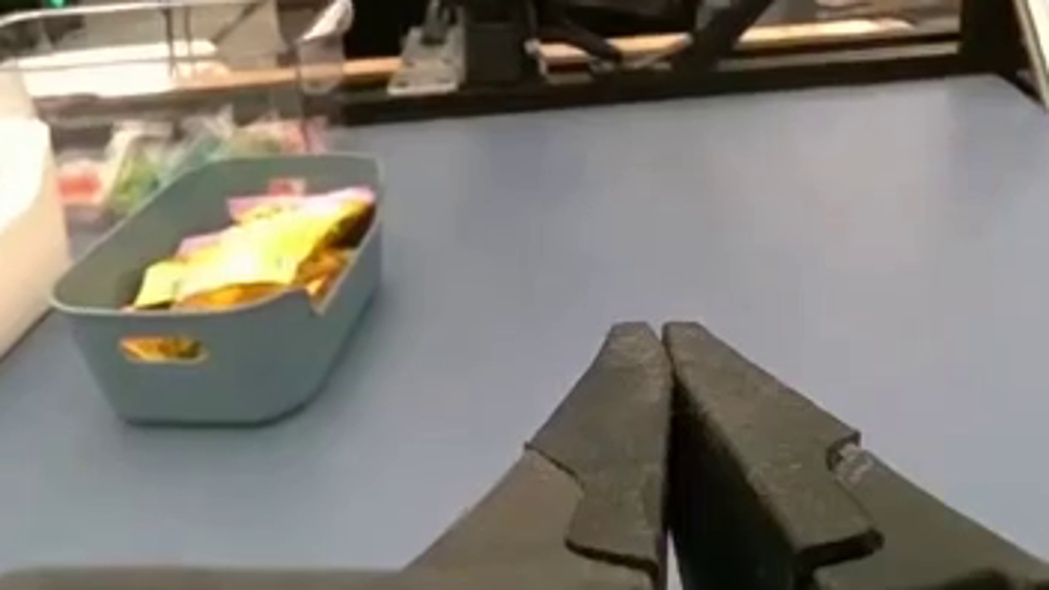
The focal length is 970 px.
I'd like to know the width of the teal container located at [254, 373]. Use millimetres. Number only. 130
